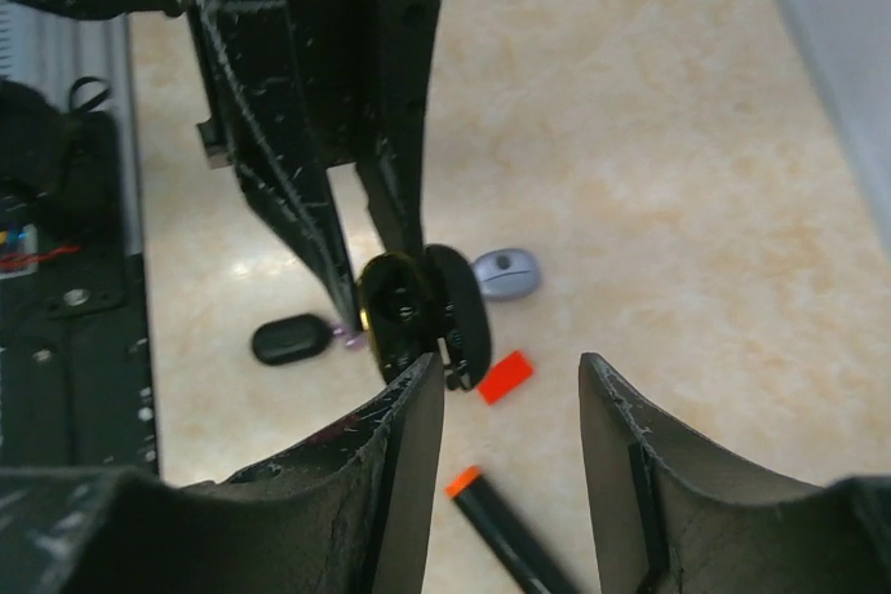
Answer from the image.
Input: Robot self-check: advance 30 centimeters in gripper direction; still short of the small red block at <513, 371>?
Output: No
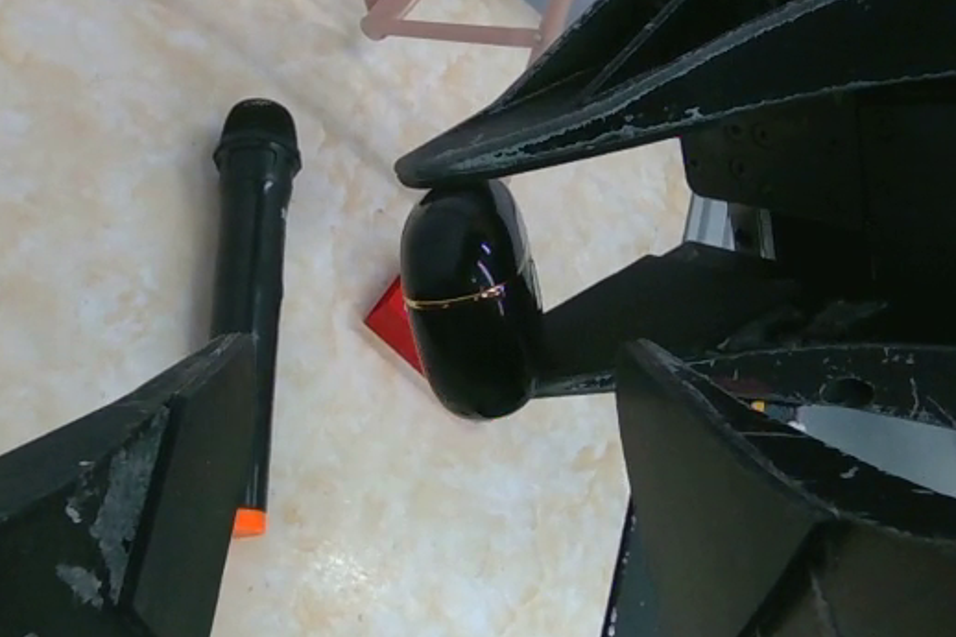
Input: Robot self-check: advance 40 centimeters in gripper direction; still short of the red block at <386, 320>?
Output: No
